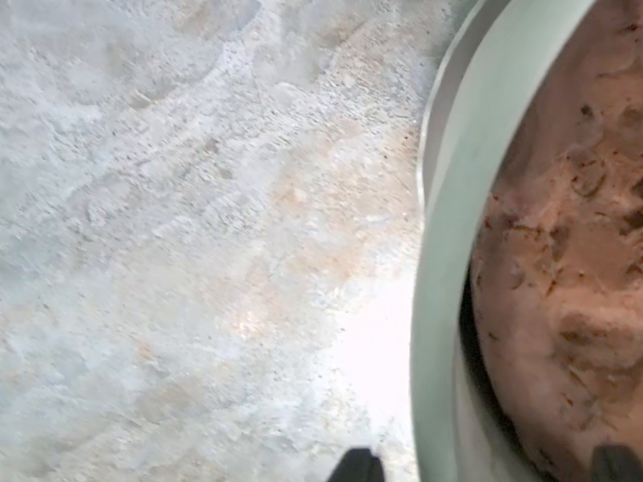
The z-distance from the camera to the spot at pixel (462,38) is 226 mm.
distance from the spot at pixel (223,244) to the spot at pixel (164,199) is roughly 32 mm
Checking the spot at pixel (164,199) against the spot at pixel (332,5), the one with less depth is the spot at pixel (332,5).
